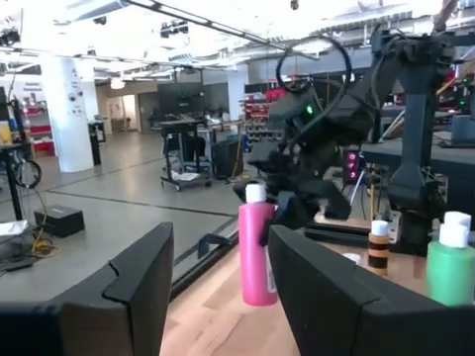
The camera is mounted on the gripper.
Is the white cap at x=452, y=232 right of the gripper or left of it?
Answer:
right
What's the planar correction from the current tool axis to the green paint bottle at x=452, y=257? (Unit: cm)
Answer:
right by 30.2 cm, then down by 16.2 cm
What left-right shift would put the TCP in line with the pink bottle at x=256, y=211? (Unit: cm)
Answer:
right by 7.0 cm
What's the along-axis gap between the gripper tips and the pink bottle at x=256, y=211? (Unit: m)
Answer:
about 0.274 m
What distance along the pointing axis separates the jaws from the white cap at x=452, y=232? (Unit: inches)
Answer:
about 10.0 in
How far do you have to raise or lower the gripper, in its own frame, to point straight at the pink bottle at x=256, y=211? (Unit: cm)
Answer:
down by 12.0 cm
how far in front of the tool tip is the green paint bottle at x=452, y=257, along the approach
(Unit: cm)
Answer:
about 23.3 cm
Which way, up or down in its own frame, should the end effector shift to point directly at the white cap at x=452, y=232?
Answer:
down
